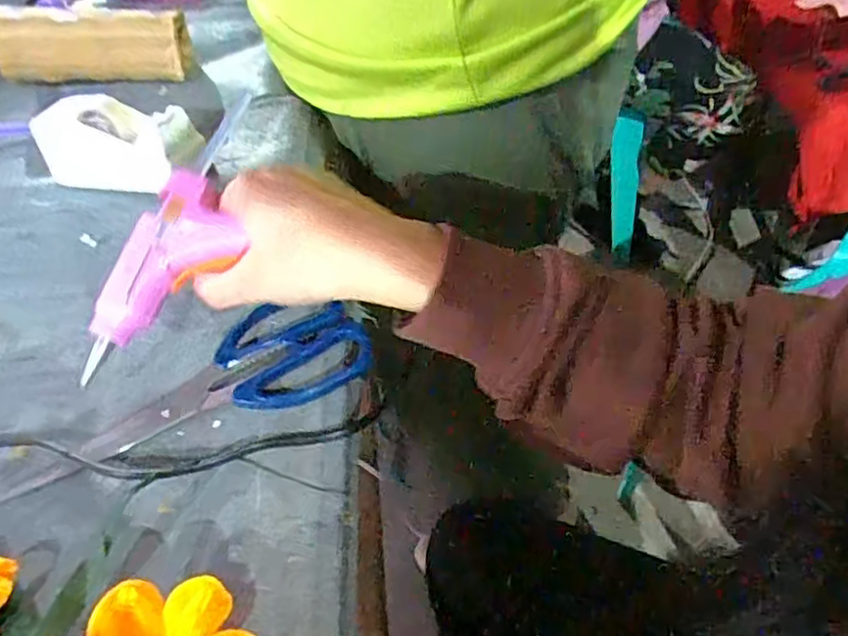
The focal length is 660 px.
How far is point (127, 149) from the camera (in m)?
0.420
